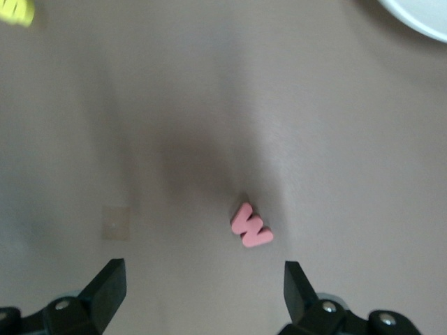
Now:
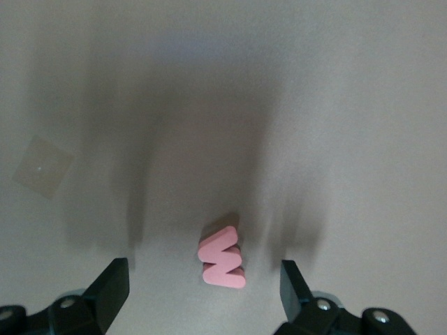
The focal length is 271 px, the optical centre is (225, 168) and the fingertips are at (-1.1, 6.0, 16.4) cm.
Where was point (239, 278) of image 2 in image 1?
[268, 233]
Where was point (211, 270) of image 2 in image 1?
[246, 236]
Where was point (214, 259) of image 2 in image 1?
[244, 228]
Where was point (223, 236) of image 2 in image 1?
[243, 211]
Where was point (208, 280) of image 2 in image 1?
[248, 244]
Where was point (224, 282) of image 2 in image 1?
[258, 240]
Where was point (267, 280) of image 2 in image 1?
[287, 226]
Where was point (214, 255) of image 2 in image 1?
[242, 225]
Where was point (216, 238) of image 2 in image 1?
[239, 214]
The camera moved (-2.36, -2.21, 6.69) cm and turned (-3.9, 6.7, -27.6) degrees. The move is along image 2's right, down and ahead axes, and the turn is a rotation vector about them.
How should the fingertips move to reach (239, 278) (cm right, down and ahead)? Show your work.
Match in image 1: (268, 233)
Lens distortion: small
Corrected for the turn = (268, 233) rotated by (3.9, -6.7, 27.6) degrees = (207, 219)
Parallax in y = 219 - 278 = -59 px
Pixels from centre = 219 - 168 = 51 px
Depth = (focal length * move down - pixels from centre * move ahead) / parallax = (271 * (-2.21) - 51 * 6.69) / (-59) = (-598.91 - 341.19) / (-59) = -940.1 / (-59) = 15.9 cm
Right of the camera = (x - centre x) * depth / focal length = (239 - 225) * 15.9 / 271 = 0.8 cm
Down from the camera = (y - centre y) * depth / focal length = (278 - 168) * 15.9 / 271 = 6.5 cm
From the fingertips = (right, down, depth) - fingertips = (0.8, 6.5, 15.9) - (-1.1, 6.0, 16.4) = (1.9, 0.5, -0.5) cm
Would the fingertips close on that exact spot? yes
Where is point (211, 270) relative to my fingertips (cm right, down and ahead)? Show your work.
Match in image 1: (246, 236)
Lens distortion: small
Corrected for the turn = (246, 236) rotated by (3.9, -6.7, 27.6) degrees = (186, 212)
Parallax in y = 212 - 270 = -58 px
Pixels from centre = 212 - 168 = 44 px
Depth = (focal length * move down - pixels from centre * move ahead) / parallax = (271 * (-2.21) - 44 * 6.69) / (-58) = (-598.91 - 294.36) / (-58) = -893.27 / (-58) = 15.4 cm
Right of the camera = (x - centre x) * depth / focal length = (211 - 225) * 15.4 / 271 = -0.8 cm
Down from the camera = (y - centre y) * depth / focal length = (270 - 168) * 15.4 / 271 = 5.8 cm
From the fingertips = (right, down, depth) - fingertips = (-0.8, 5.8, 15.4) - (-1.1, 6.0, 16.4) = (0.3, -0.2, -1.0) cm
Would the fingertips close on that exact spot? yes
